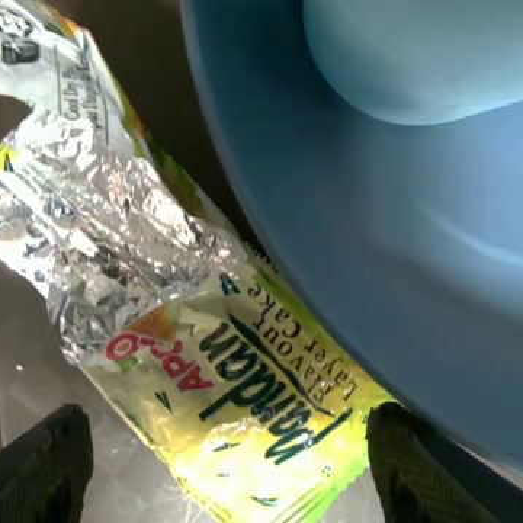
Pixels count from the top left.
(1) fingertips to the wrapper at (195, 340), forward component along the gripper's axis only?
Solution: Estimated 1.0 inches.
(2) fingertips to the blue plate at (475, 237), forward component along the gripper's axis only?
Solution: Estimated 1.7 inches.
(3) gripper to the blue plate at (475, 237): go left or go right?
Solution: Right!
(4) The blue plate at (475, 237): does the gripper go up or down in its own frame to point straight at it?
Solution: It's up.
